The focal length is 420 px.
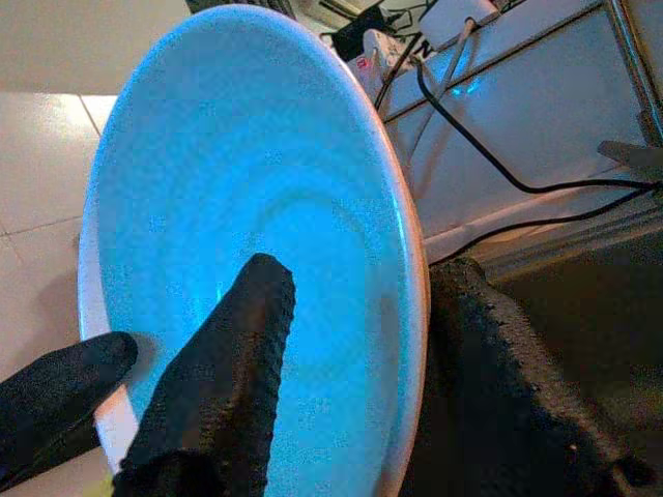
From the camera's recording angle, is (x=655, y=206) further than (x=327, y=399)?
Yes

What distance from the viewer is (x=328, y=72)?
0.286 ft

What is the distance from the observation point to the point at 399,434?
75 mm

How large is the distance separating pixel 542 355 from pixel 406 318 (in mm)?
22

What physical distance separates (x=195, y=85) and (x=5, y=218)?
860mm

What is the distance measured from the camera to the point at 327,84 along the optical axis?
0.092 m

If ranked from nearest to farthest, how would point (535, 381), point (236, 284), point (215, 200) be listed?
1. point (535, 381)
2. point (236, 284)
3. point (215, 200)

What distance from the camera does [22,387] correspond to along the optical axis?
16.9 cm

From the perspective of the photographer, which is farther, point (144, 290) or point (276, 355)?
point (144, 290)

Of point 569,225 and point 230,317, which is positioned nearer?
point 230,317

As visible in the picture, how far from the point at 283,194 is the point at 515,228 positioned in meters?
0.400

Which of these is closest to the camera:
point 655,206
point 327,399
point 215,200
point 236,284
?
point 236,284

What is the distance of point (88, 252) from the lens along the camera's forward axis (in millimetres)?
191

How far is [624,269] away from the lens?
36.9 cm

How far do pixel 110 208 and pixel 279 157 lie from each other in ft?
0.284

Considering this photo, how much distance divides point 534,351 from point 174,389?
5.6cm

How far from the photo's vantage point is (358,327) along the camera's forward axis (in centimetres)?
13.7

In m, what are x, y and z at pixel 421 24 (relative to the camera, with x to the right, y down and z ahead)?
(0.100, -0.242, 0.454)

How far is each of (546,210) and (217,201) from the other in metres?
0.411

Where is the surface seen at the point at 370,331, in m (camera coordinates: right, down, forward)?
(0.013, 0.028, 0.133)

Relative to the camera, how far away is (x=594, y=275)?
1.247ft

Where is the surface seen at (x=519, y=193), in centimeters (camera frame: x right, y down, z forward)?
(22.2, -6.1, 48.6)

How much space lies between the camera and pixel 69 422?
175mm
